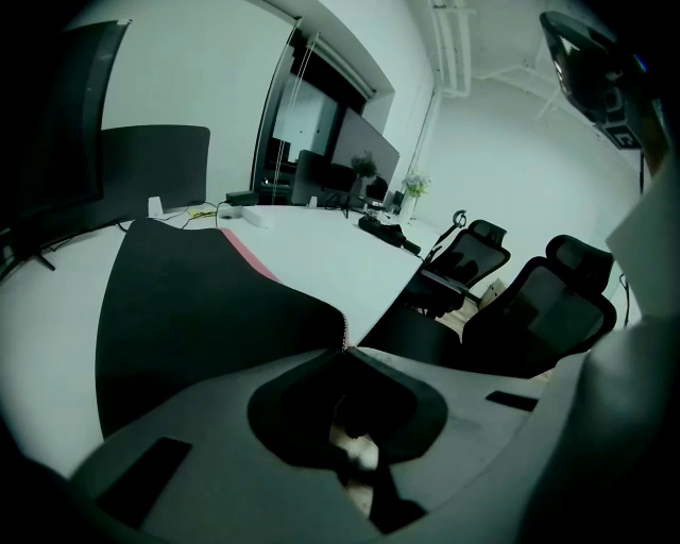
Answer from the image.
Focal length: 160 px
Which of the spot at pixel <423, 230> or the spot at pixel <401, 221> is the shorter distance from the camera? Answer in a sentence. The spot at pixel <401, 221> is closer to the camera.
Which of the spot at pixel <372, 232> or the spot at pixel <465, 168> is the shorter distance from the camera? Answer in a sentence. The spot at pixel <372, 232> is closer to the camera.
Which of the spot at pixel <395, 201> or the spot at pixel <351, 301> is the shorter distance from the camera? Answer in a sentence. The spot at pixel <351, 301> is closer to the camera.
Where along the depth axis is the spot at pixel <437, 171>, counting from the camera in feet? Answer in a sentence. The camera is 6.5 feet from the spot at pixel <437, 171>.
